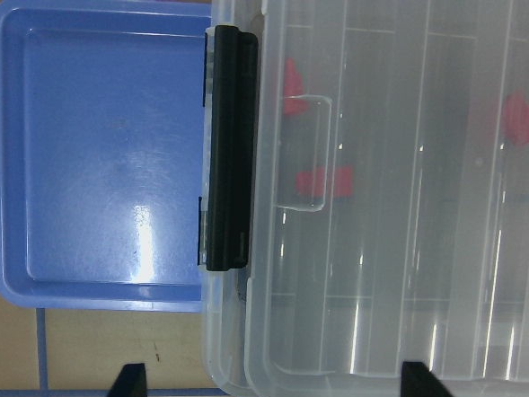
How much should the hand move in the plane perpendicular to the gripper's axis to point right at the tray @ column 108, row 162? No need to be exact. Answer: Move 0.17 m left and 0.09 m up to align with the tray @ column 108, row 162.
Compute the distance along the gripper's forward axis from the finger tips to the tray @ column 108, row 162. No need to be exact. Answer: 0.32 m from the fingertips.
